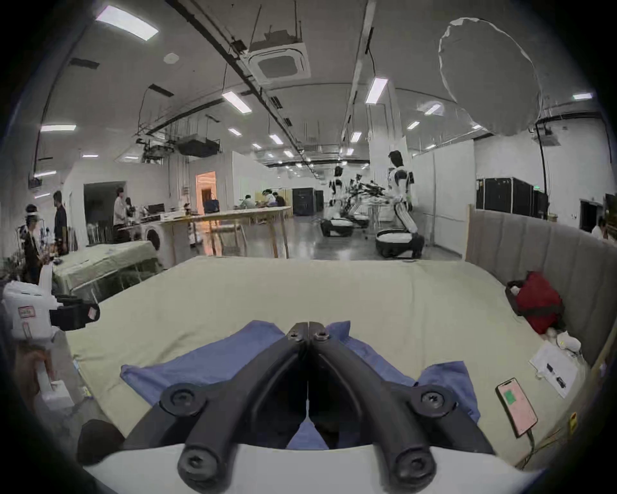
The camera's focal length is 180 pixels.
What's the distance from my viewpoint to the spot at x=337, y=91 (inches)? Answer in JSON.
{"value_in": 197}
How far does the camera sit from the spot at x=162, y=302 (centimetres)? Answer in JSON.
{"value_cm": 60}
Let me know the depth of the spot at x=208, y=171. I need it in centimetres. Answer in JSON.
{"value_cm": 650}
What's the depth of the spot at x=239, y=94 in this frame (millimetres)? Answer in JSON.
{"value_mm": 3180}
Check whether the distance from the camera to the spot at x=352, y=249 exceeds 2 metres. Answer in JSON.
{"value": true}
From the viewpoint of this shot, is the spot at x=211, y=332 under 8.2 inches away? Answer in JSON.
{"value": false}
